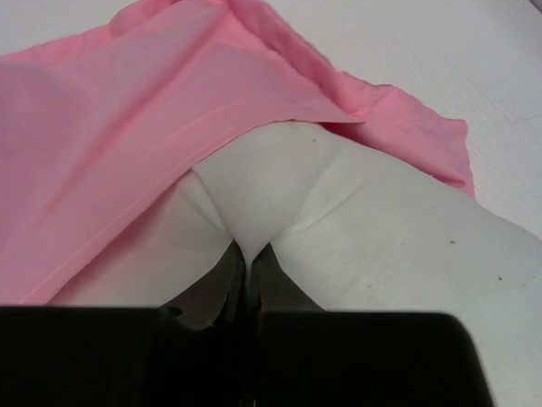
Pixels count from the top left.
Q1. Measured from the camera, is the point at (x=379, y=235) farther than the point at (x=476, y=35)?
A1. no

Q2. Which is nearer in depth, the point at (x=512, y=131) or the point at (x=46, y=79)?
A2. Should be the point at (x=46, y=79).

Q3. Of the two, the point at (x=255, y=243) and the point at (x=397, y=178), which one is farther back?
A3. The point at (x=397, y=178) is more distant.

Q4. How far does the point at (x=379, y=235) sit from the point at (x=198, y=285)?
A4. 108 millimetres or so.

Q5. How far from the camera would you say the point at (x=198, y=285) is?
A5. Its depth is about 93 millimetres.

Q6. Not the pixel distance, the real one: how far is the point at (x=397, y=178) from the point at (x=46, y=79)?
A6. Just about 263 millimetres.

